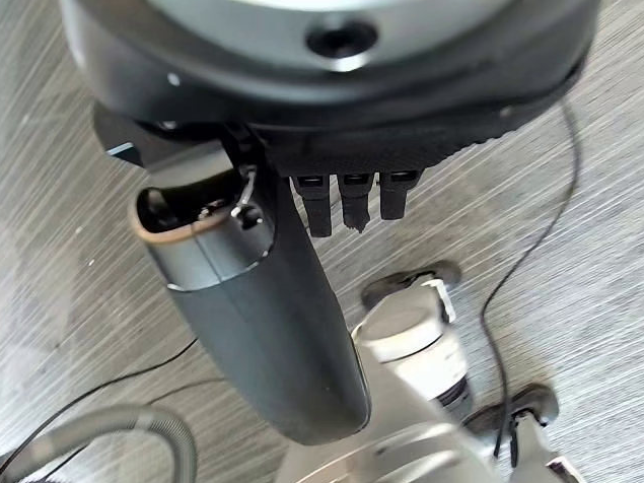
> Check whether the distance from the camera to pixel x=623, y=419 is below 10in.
no
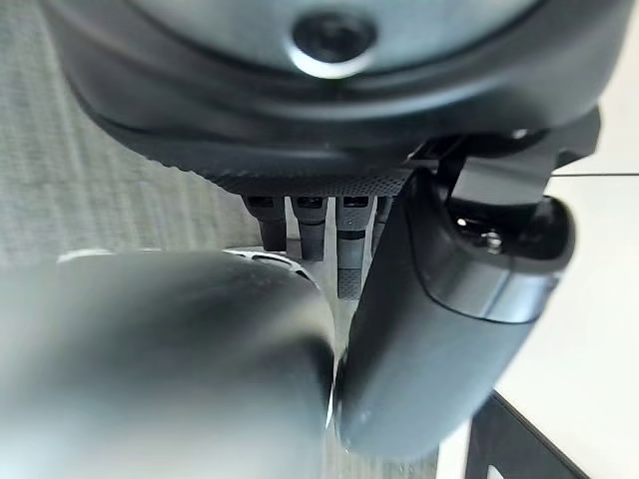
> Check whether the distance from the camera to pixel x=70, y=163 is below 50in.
yes
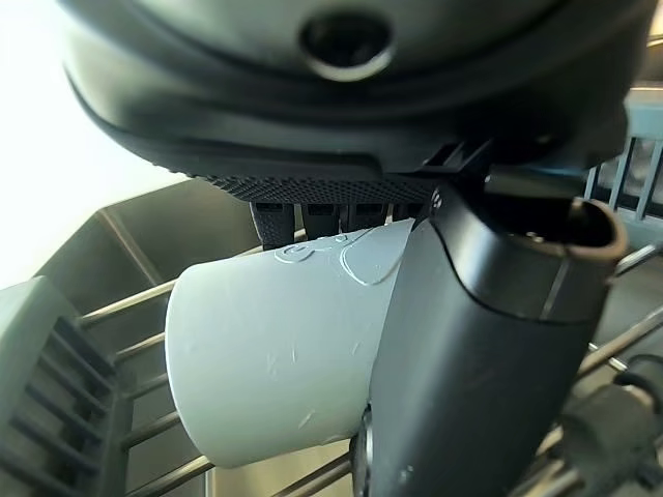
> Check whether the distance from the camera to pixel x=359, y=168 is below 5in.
yes
